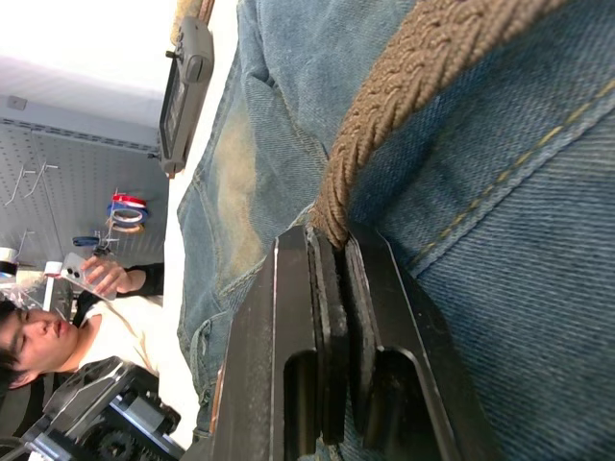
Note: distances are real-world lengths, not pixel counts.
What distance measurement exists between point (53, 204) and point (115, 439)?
90.0 cm

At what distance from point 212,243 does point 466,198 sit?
24.1 centimetres

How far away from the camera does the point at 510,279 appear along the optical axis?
0.073 meters

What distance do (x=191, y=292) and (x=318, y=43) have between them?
9.59 inches

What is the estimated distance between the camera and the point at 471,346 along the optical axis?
0.078 m

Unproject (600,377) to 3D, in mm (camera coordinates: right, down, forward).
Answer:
(46, 25, 59)

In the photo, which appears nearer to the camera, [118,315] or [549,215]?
[549,215]

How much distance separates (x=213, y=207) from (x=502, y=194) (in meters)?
0.273

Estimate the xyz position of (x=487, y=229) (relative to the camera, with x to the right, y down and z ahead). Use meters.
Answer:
(0.038, 0.001, 0.078)

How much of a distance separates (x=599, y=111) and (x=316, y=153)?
0.086 metres

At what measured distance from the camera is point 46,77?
2.594 feet

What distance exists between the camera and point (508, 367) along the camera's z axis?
70 millimetres

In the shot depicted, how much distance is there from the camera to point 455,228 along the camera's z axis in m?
0.083

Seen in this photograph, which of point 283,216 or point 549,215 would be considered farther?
point 283,216

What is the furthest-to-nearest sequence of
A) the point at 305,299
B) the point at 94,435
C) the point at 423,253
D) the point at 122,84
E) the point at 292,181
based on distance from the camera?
the point at 122,84
the point at 94,435
the point at 292,181
the point at 423,253
the point at 305,299

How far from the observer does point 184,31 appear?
458 millimetres

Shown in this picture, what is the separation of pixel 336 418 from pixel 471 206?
0.166ft

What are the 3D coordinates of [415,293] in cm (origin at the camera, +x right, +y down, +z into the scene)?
(1.9, 1.2, 6.6)

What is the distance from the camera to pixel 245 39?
238mm

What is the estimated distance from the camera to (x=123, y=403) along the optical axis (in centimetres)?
22.0

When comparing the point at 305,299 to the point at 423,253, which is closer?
the point at 305,299

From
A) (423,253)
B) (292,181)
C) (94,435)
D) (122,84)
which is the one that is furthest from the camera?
(122,84)

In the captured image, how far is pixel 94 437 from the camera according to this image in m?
0.206
